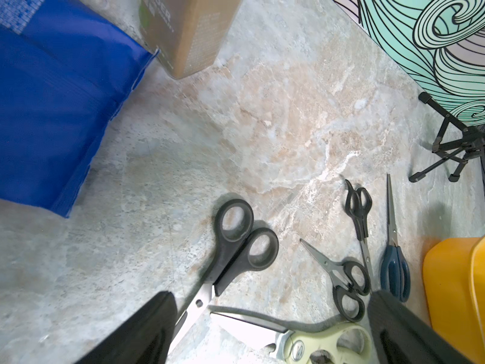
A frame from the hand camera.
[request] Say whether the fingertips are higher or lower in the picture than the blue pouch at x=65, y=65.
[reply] Lower.
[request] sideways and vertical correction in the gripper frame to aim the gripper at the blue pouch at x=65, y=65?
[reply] Left: 11.2 centimeters and up: 9.3 centimeters.
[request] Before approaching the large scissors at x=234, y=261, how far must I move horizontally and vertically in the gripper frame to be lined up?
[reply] Left: 3.0 centimeters and down: 3.5 centimeters.
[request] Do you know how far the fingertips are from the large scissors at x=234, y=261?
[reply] 7.4 centimeters.
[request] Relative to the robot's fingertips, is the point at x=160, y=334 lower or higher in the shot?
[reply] Lower.
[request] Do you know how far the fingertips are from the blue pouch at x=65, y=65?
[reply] 15.8 centimeters.
